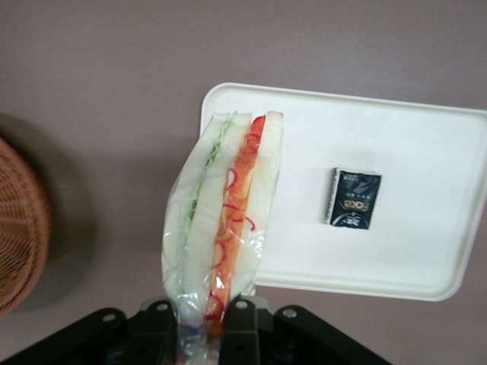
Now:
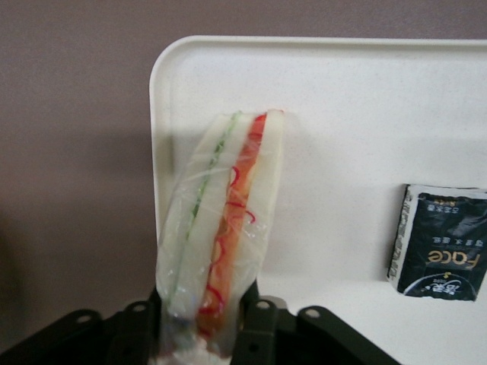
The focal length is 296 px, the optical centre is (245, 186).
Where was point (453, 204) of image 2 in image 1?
[355, 176]
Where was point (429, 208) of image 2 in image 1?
[344, 178]
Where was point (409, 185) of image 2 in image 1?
[336, 168]
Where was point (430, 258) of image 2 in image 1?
[345, 204]
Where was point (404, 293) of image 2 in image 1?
[333, 224]
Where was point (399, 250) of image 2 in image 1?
[331, 202]
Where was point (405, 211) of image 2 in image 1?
[334, 181]
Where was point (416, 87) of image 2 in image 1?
[340, 117]
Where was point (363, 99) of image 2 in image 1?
[314, 121]
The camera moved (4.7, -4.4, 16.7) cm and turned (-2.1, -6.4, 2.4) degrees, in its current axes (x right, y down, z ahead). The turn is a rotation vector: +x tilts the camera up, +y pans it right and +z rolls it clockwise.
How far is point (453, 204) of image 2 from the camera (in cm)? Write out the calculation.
Same point in image 1: (355, 176)
Lens distortion: small
Corrected for the turn = (355, 176) rotated by (2.1, 6.4, -2.4) degrees = (394, 159)
Disparity in x = 394 - 453 = -59 px
Pixels from centre = 394 - 245 = 149 px
Depth = (focal length * move right - pixels from centre * move ahead) / disparity = (296 * 4.7 - 149 * 16.7) / (-59) = (1391.2 - 2488.3) / (-59) = -1097.1 / (-59) = 18.6 cm
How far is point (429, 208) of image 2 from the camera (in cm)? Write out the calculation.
Same point in image 1: (344, 178)
Lens distortion: small
Corrected for the turn = (344, 178) rotated by (2.1, 6.4, -2.4) degrees = (382, 161)
Disparity in x = 382 - 429 = -47 px
Pixels from centre = 382 - 245 = 137 px
Depth = (focal length * move right - pixels from centre * move ahead) / disparity = (296 * 4.7 - 137 * 16.7) / (-47) = (1391.2 - 2287.9) / (-47) = -896.7 / (-47) = 19.1 cm
